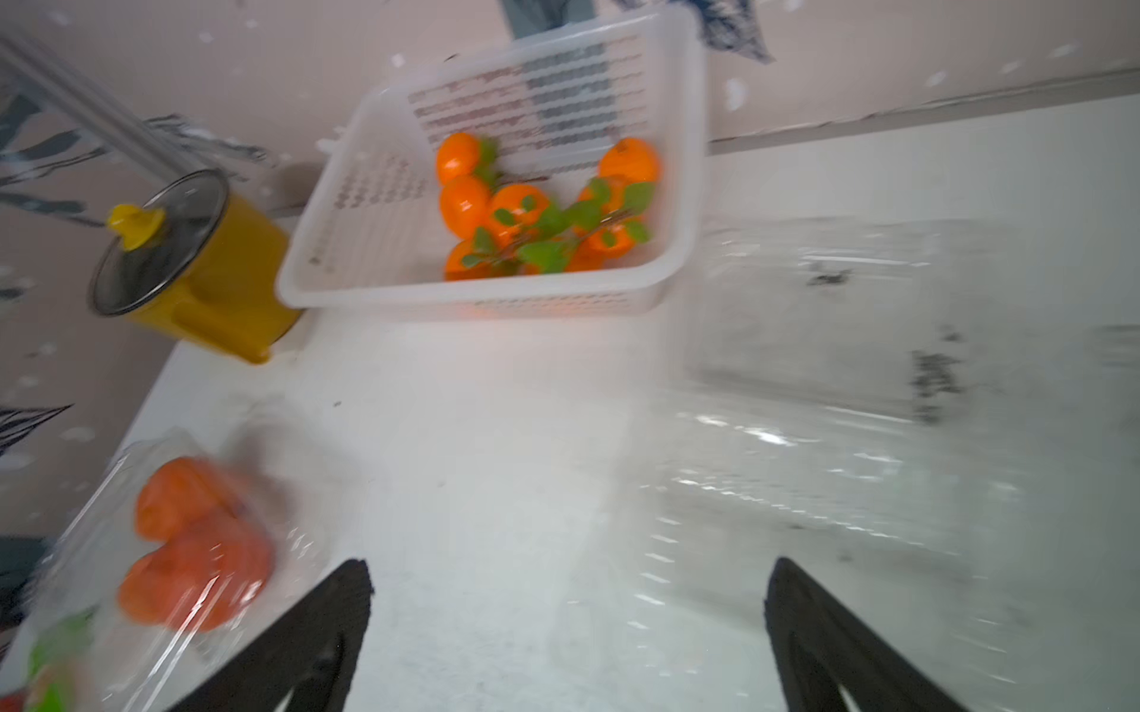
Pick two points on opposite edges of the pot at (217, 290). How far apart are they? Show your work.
Actual span ≈ 15.0 cm
Edge pixels: (182, 339), (230, 187)
Span in the image = √((230 - 182)² + (339 - 187)²) = 159 px
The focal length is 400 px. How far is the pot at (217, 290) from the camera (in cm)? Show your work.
Distance = focal length · actual span / span in the image = 400 · 15.0 / 159 = 37.7 cm
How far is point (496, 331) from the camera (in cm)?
38.6
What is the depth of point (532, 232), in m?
0.338
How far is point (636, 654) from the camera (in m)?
0.250
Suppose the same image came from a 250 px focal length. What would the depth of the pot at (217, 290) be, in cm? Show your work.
Distance = focal length · actual span / span in the image = 250 · 15.0 / 159 = 23.6 cm
